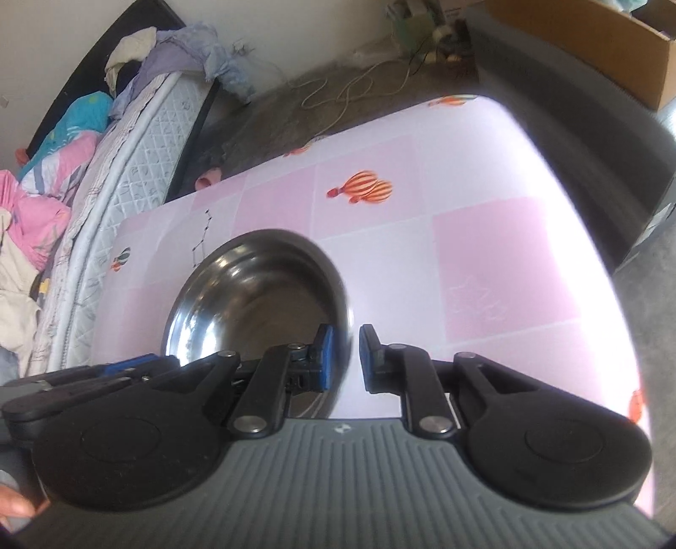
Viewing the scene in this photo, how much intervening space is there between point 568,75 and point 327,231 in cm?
49.2

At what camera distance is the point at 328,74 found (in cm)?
132.9

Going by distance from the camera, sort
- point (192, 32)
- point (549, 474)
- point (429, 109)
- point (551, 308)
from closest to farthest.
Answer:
point (549, 474)
point (551, 308)
point (429, 109)
point (192, 32)

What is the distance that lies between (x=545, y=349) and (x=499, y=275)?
57mm

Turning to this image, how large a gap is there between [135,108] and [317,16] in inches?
36.14

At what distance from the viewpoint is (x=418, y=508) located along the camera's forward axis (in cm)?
3.5

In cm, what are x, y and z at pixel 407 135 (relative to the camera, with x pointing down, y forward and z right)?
(-11.6, 27.8, 6.1)

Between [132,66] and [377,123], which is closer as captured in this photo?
[377,123]

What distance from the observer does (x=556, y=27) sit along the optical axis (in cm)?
31.0

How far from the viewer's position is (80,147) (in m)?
0.853

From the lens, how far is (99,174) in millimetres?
664

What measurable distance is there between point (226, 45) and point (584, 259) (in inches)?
63.92

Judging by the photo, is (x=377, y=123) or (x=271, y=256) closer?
(x=271, y=256)

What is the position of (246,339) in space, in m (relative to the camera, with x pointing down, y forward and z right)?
(0.055, 0.203, -0.065)

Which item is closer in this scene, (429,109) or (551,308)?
(551,308)

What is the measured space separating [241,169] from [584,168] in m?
1.191

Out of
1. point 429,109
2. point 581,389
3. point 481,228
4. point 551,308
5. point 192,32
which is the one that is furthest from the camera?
point 192,32

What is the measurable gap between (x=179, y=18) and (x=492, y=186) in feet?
5.416

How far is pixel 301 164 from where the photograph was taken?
32.7cm

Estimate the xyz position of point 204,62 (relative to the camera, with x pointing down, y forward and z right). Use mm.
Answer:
(-795, 1013, -559)

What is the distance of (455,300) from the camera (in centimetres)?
19.4

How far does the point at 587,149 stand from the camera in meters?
0.426

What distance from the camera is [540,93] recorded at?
47.2cm
